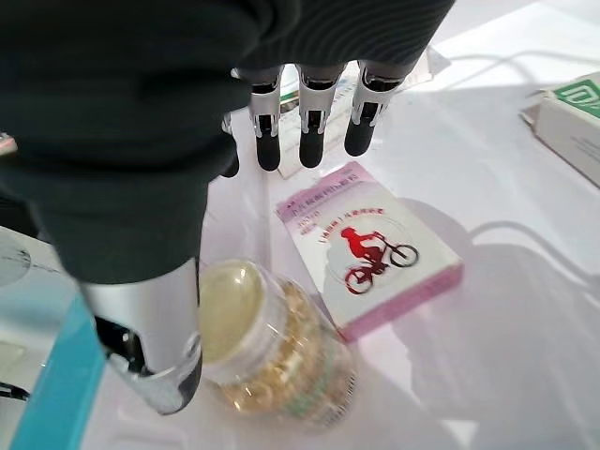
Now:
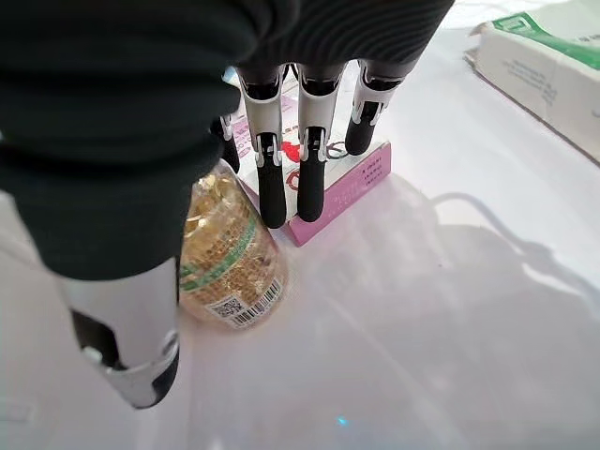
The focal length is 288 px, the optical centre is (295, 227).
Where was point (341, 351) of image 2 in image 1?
out of view
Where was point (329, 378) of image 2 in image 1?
out of view
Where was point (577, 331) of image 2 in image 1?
out of view
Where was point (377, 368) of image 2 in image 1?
out of view
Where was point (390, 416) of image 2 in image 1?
out of view
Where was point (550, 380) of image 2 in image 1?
out of view
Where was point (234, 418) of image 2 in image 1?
out of view
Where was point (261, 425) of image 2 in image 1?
out of view
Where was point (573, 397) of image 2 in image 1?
out of view
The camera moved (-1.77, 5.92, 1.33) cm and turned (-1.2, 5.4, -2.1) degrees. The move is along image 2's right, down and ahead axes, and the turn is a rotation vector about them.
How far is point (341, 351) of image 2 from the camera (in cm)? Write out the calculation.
In image 1: out of view, so can't triangulate
Depth ≈ 10.7 cm
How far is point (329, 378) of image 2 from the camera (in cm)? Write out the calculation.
In image 1: out of view, so can't triangulate
Depth ≈ 10.3 cm
